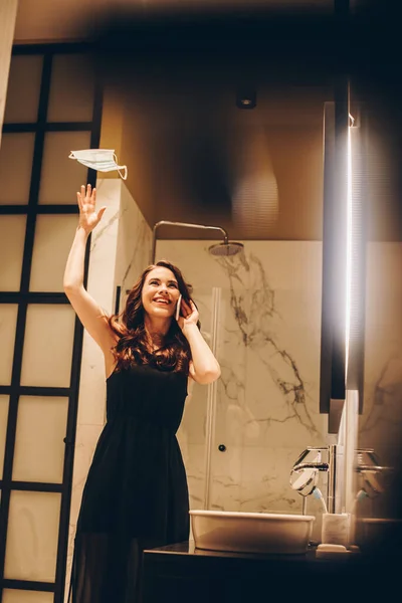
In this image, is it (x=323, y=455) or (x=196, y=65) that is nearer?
(x=196, y=65)

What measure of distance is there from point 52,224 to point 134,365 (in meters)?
0.95

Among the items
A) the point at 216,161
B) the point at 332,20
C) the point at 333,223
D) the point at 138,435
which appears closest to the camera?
the point at 333,223

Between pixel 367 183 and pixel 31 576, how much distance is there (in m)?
2.06

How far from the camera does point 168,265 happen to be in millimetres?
2166

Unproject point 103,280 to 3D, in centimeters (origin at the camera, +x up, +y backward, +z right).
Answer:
(8, -271, -39)

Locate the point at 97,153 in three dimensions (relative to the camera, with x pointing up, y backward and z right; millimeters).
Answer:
(470, -2184, -327)

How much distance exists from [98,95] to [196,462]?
69.8 inches

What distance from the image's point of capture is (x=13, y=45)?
109 inches

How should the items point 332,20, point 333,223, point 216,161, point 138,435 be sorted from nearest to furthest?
point 333,223 → point 138,435 → point 332,20 → point 216,161

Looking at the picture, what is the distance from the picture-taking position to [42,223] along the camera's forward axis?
105 inches

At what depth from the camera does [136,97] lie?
275 cm

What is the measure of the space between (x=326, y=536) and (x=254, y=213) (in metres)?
2.48

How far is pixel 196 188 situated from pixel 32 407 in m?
1.29

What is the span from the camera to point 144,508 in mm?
1838

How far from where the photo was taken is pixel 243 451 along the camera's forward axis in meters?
3.44

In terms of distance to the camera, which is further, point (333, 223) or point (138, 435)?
point (138, 435)

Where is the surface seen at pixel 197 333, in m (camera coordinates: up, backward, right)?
(-0.10, -2.11, -0.01)

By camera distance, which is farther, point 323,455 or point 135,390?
point 323,455

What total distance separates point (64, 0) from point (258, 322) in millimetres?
1762

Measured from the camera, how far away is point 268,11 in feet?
7.87

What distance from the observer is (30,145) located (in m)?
2.75

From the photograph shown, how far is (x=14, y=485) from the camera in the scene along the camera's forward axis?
250cm
